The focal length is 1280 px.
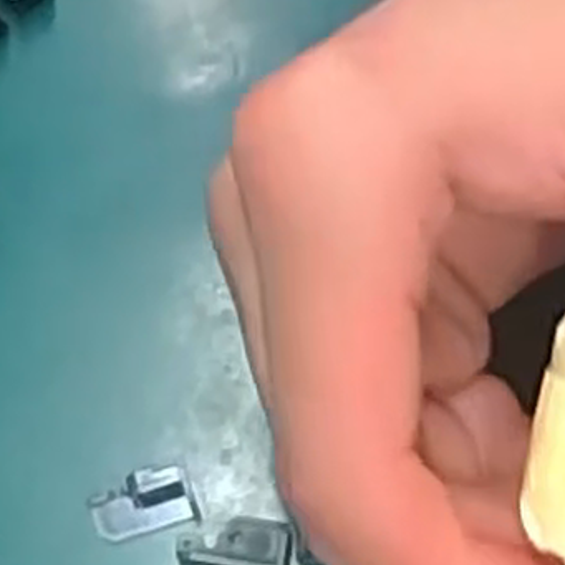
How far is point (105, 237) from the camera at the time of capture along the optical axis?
28.4cm

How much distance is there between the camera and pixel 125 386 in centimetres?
27.2

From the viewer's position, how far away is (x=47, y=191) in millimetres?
288

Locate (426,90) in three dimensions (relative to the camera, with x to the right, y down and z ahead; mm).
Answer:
(19, -25, 170)

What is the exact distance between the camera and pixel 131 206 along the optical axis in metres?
0.286

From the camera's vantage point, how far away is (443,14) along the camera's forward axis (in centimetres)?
18.1

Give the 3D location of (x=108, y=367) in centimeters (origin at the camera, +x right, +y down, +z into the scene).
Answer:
(-3.7, 1.8, 27.4)

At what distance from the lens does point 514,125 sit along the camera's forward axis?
6.77 inches

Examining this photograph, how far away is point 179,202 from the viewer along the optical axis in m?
0.286

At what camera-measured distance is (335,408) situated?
16.4cm

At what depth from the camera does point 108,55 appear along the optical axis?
0.983 ft

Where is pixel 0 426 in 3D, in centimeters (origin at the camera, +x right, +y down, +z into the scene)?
(-5.9, 3.0, 27.0)
